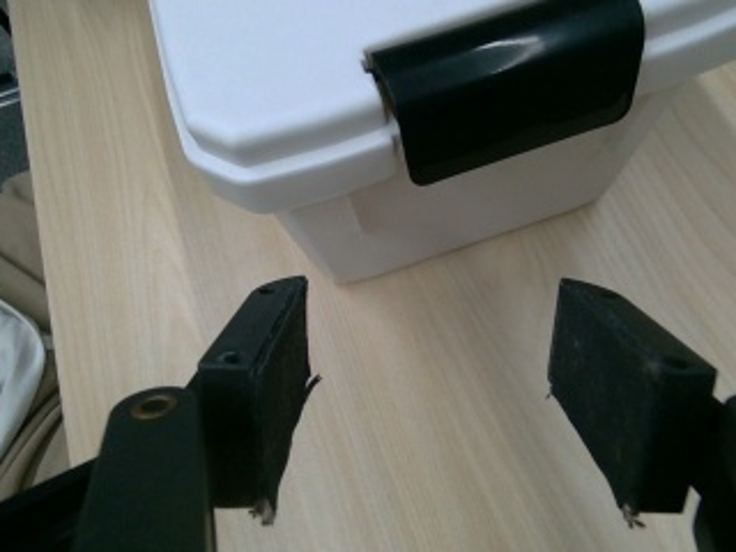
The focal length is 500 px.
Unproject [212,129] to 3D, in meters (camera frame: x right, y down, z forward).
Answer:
(-0.041, -0.038, 0.132)

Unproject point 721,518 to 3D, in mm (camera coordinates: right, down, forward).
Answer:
(46, 32, 64)

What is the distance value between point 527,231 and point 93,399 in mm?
246

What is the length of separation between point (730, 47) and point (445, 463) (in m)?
0.192

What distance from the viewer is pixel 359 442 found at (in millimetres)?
241

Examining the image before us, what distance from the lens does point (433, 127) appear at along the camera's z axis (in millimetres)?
131

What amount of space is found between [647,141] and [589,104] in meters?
0.166

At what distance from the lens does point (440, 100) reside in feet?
0.415

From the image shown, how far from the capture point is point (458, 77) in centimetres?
12.5

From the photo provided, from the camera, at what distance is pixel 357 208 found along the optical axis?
0.625 feet

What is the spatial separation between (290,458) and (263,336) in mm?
183

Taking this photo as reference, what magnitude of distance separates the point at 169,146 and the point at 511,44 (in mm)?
242

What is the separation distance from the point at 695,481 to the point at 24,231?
458 millimetres

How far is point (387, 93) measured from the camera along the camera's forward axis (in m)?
0.128

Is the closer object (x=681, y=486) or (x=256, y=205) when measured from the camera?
(x=681, y=486)

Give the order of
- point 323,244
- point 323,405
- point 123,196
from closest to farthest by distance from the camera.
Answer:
1. point 323,244
2. point 323,405
3. point 123,196

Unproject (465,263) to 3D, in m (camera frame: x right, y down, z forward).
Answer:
(0.051, -0.007, 0.263)

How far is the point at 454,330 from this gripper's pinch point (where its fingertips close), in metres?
0.145

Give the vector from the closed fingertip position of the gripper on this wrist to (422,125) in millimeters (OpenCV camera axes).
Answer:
(2, -46, 18)

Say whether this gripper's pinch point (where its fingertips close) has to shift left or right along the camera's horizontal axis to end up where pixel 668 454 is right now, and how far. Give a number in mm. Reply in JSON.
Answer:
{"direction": "right", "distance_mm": 32}

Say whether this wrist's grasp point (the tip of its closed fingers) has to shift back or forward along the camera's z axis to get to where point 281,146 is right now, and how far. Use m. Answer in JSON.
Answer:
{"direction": "forward", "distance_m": 0.021}

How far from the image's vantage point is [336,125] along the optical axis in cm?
12.9

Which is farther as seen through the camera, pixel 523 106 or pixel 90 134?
pixel 90 134

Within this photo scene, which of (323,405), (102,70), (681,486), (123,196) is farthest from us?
(102,70)

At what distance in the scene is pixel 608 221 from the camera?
0.260 metres

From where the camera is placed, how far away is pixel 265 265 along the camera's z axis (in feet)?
0.905

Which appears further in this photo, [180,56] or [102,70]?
[102,70]
